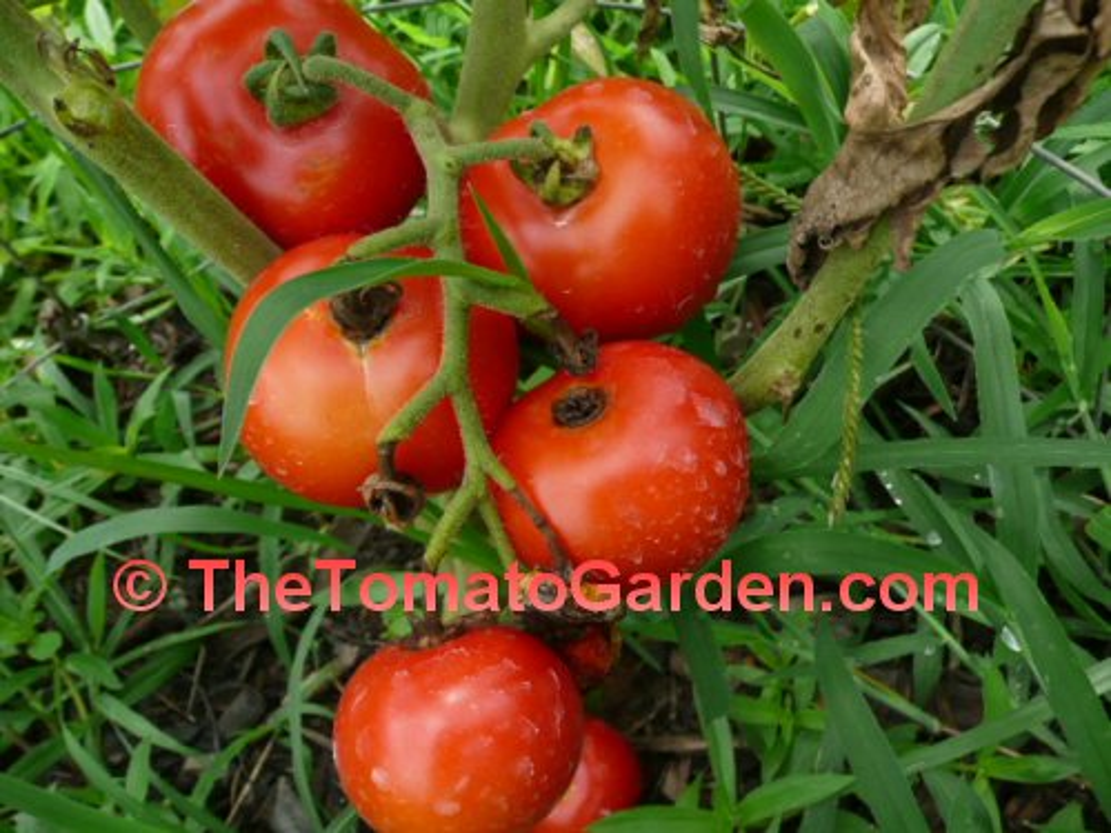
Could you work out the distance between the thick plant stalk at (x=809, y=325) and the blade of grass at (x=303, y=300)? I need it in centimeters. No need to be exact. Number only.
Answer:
14
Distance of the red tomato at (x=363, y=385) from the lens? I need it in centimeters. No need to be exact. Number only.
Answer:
47
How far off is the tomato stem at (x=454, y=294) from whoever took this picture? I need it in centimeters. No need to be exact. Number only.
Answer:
46
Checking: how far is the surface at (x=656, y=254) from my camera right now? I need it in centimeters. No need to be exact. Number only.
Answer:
49
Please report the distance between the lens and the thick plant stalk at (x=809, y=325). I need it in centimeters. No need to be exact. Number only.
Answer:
51
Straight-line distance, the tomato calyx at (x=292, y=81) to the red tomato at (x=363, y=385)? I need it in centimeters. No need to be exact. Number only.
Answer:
8
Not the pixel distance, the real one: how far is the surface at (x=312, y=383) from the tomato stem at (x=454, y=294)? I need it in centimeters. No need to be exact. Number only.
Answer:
4
